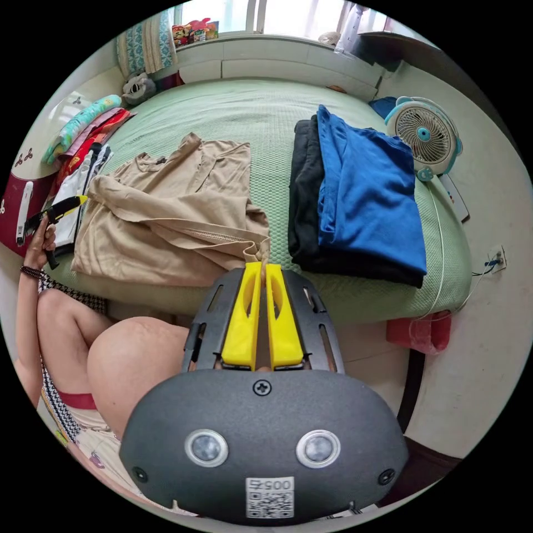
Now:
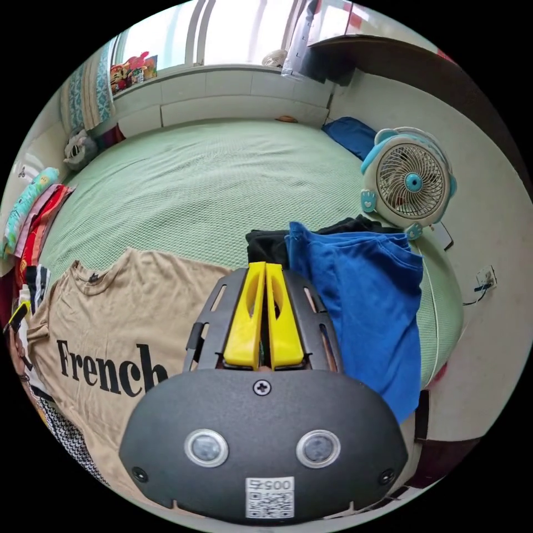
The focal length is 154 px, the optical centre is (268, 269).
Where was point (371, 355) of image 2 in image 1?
[369, 170]
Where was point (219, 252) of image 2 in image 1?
[273, 133]
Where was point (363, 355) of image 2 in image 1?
[363, 166]
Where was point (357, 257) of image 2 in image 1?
[362, 136]
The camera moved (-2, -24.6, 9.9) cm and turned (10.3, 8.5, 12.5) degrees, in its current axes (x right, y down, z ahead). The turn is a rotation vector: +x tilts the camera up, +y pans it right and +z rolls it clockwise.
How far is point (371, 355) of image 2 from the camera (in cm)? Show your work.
Same point in image 1: (369, 170)
Lens distortion: too large to triangulate
Depth by eye ≈ 13.7 cm
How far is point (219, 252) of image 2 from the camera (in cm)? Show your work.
Same point in image 1: (273, 133)
Lens distortion: too large to triangulate
Depth by eye ≈ 25.6 cm
